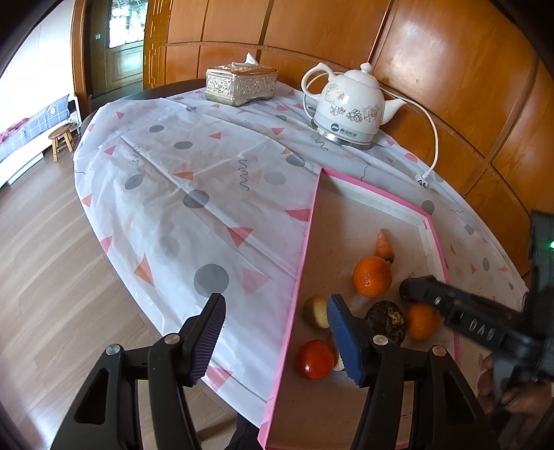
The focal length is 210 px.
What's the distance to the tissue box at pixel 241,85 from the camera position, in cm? About 40.4 cm
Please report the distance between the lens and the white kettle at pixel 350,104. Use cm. About 34.0 cm
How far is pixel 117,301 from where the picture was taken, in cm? About 58.9 cm
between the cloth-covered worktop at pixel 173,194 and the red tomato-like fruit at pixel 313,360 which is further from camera The cloth-covered worktop
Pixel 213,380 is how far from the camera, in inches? About 5.7 in
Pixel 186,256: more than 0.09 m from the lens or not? Yep
